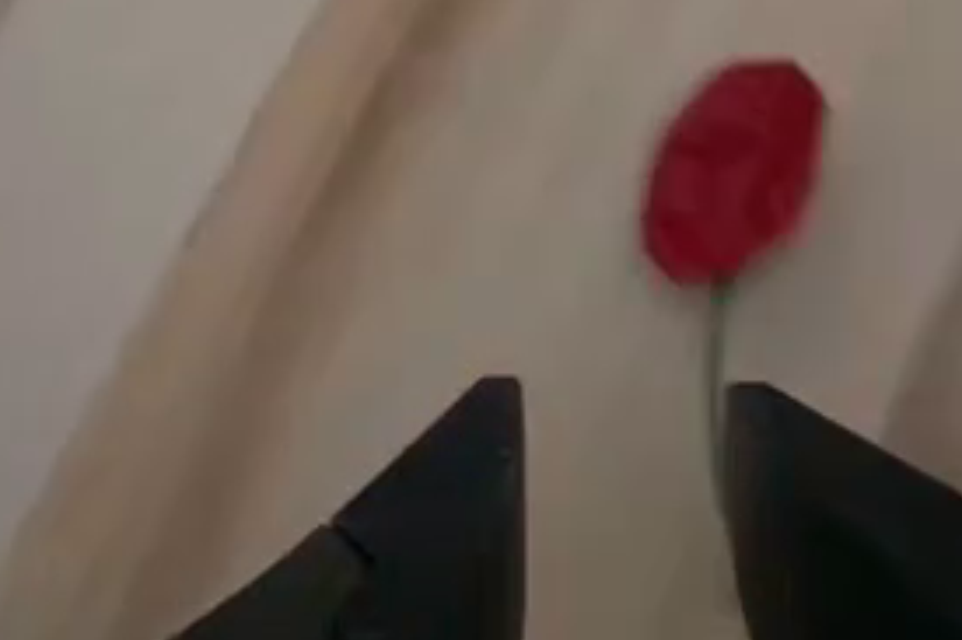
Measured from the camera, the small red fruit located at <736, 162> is 6 inches away.
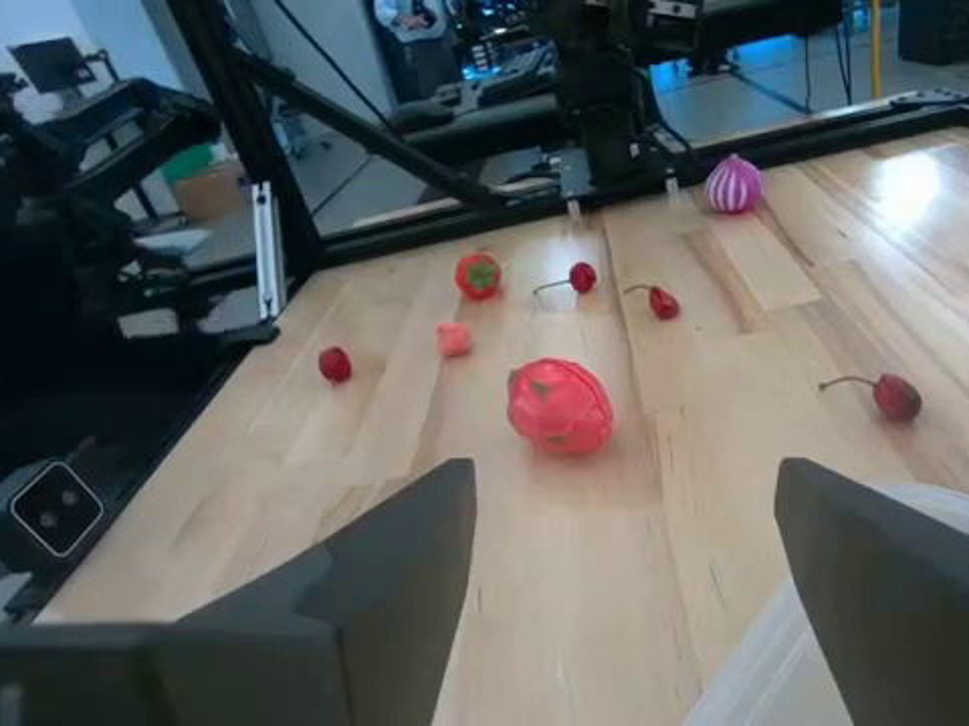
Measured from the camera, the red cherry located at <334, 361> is 19 inches away.
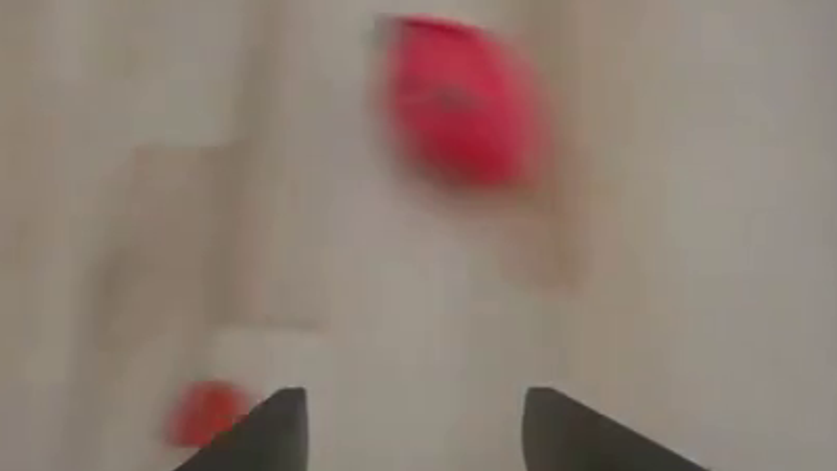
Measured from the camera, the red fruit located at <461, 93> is 9 inches away.
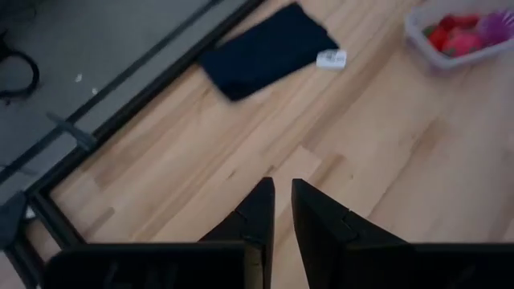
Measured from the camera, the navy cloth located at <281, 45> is 19 inches away.
